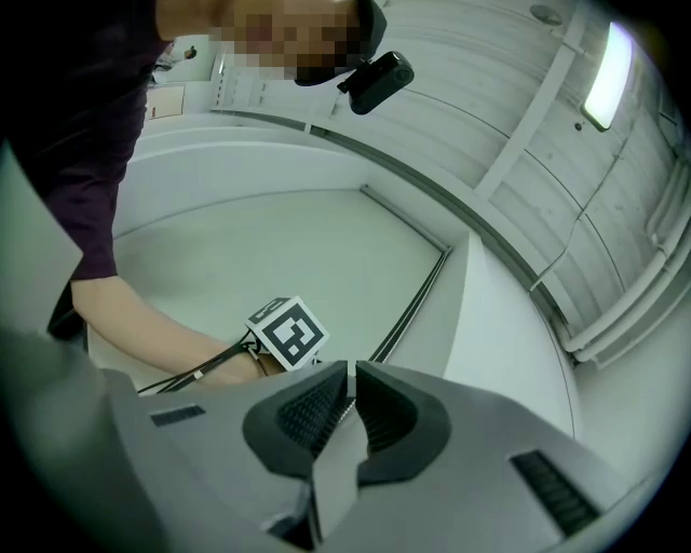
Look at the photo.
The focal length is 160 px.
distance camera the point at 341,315 That's 43.6 centimetres.
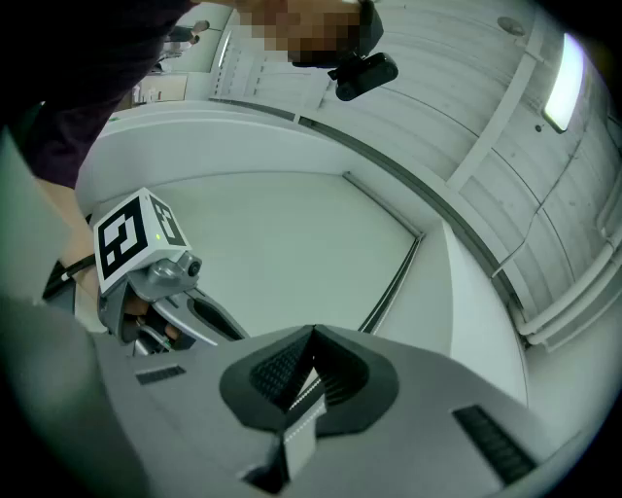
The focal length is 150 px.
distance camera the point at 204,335 That's 9.4 centimetres.
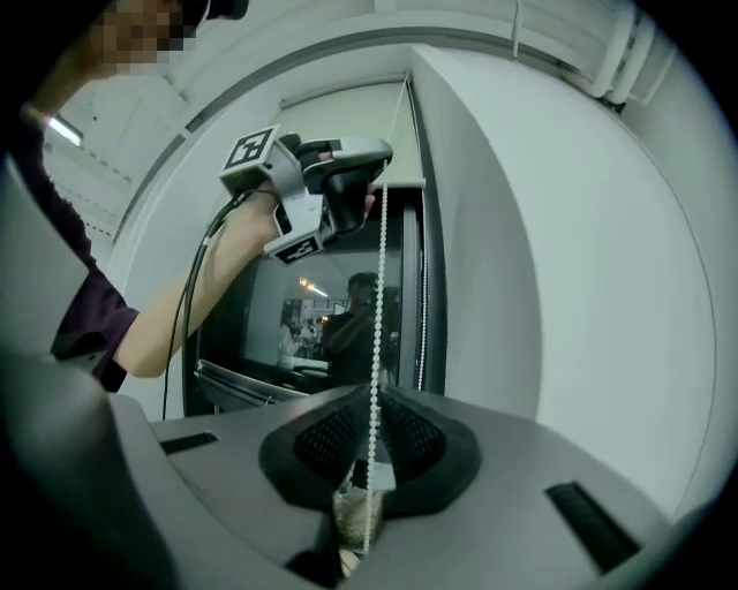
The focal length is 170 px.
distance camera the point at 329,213 That's 20.0 centimetres.
